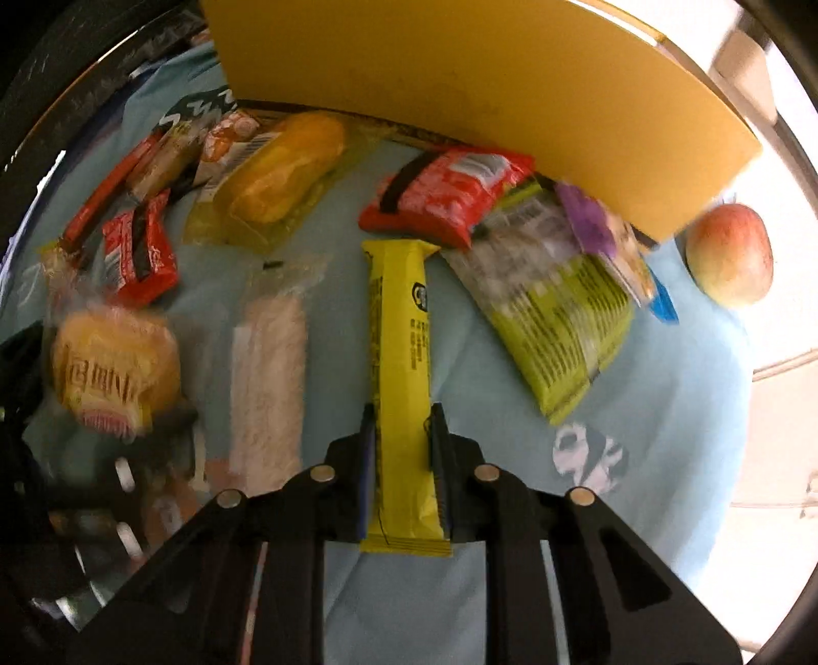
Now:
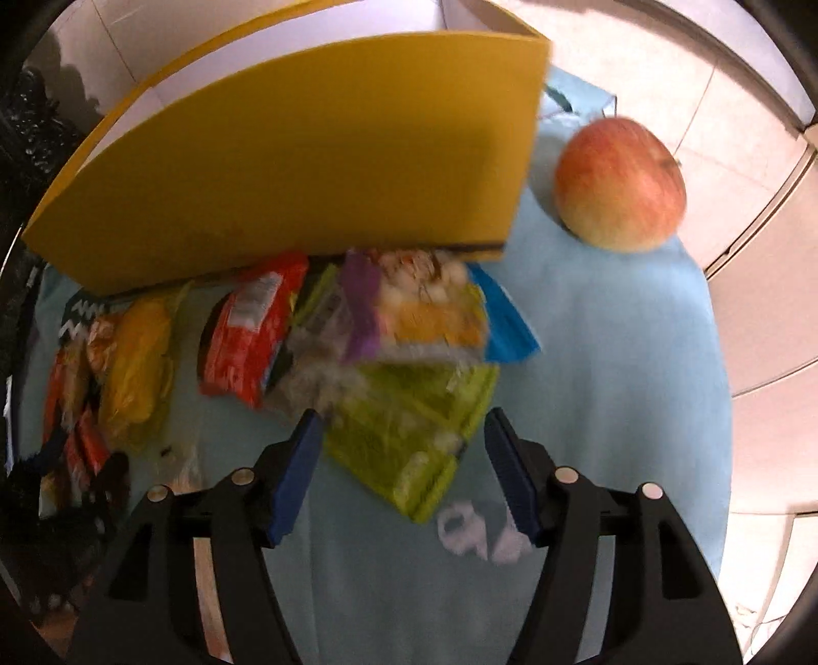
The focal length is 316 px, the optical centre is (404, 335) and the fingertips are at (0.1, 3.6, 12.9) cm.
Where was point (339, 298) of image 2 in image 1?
[540, 211]
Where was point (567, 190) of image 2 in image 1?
[703, 238]
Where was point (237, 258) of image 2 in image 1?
[464, 131]
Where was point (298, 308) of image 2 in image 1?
[504, 198]
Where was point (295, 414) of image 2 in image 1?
[484, 276]
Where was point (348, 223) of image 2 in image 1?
[575, 164]
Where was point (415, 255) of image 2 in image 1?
[615, 214]
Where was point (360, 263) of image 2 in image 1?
[577, 194]
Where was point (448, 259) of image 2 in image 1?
[630, 232]
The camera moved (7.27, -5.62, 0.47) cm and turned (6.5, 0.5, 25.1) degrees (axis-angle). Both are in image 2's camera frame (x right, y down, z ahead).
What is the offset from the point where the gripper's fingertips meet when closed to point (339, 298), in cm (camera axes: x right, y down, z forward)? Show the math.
Same point in image 1: (540, 211)
Lens distortion: too large to triangulate
Depth ≈ 14.4 cm
Right of the camera = (x − centre x) × depth ÷ focal length = (339 − 404) × 14.4 ÷ 316 = -3.0 cm
Down from the camera = (y − centre y) × depth ÷ focal length = (298 − 335) × 14.4 ÷ 316 = -1.7 cm
Offset = (right, down, depth) − fingertips = (-3.0, -1.7, 14.4) − (0.1, 3.6, 12.9) = (-3.1, -5.3, 1.5) cm
Between the fingers? no
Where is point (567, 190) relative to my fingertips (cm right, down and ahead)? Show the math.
Same point in image 1: (703, 238)
Lens distortion: too large to triangulate
Depth ≈ 13.7 cm
Right of the camera ≈ 8.6 cm
Down from the camera ≈ -7.6 cm
Offset = (right, down, depth) − fingertips = (8.6, -7.6, 13.7) − (0.1, 3.6, 12.9) = (8.5, -11.2, 0.8) cm
Between the fingers? no
